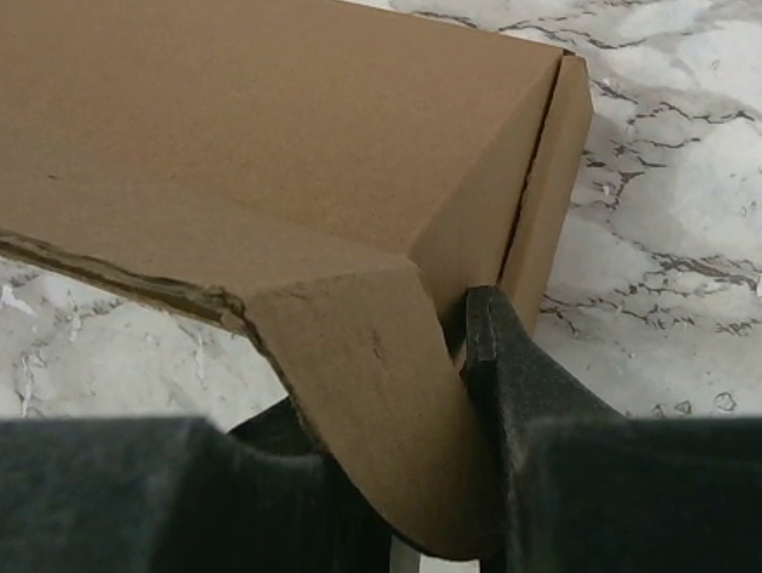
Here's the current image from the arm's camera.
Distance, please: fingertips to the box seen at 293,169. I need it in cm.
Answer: From the fingertips, the distance to the box seen at 293,169 comes to 4.8 centimetres.
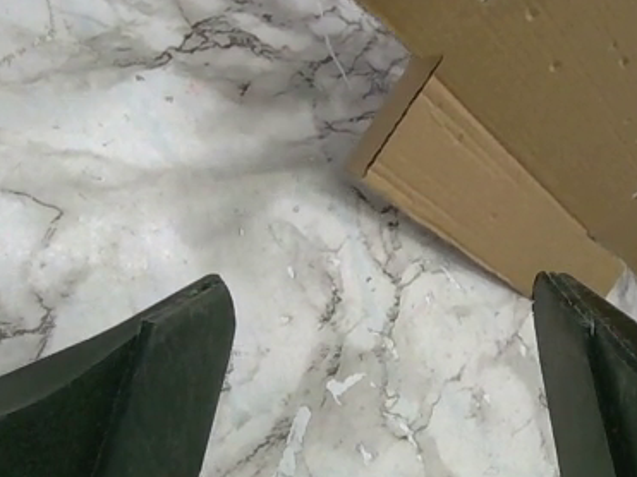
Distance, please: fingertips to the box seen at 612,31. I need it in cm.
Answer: From the fingertips, the distance to the box seen at 612,31 comes to 16.6 centimetres.
